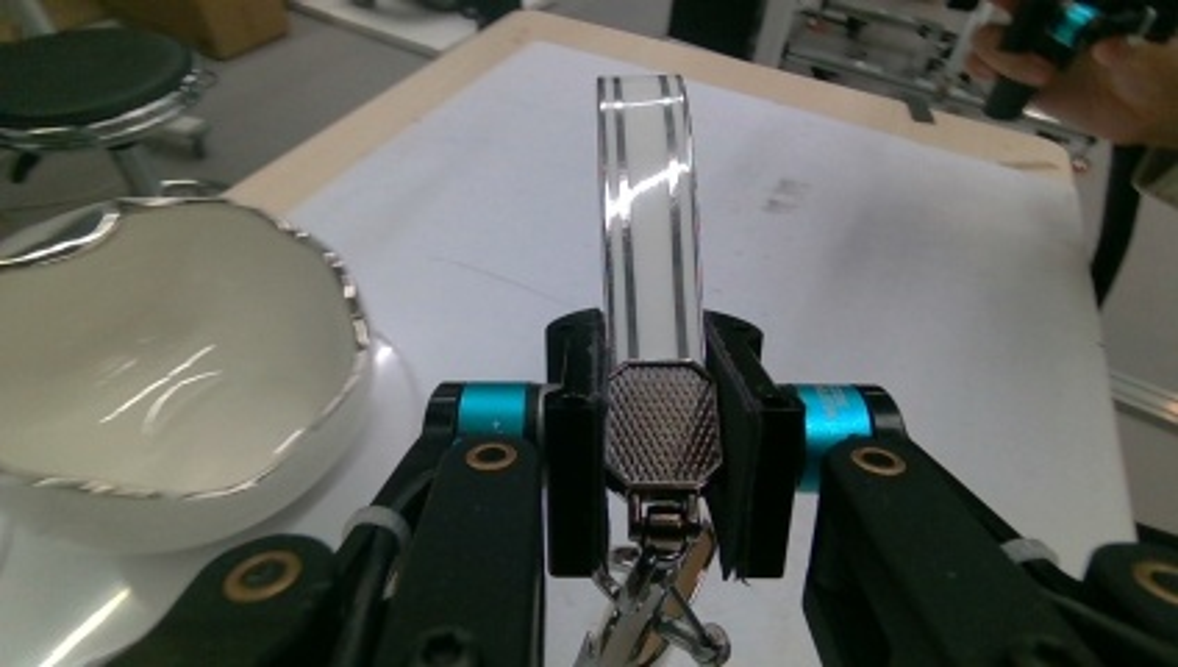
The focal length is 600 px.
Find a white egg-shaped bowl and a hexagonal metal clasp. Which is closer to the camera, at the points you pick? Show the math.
White egg-shaped bowl: at (168, 362), depth ~ 25.2 cm
Hexagonal metal clasp: at (662, 423), depth ~ 8.8 cm
Comparison: 8.8 < 25.2
Closer to the camera: hexagonal metal clasp
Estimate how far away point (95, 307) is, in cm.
22.2
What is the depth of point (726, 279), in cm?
39.2
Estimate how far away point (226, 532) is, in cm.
21.1
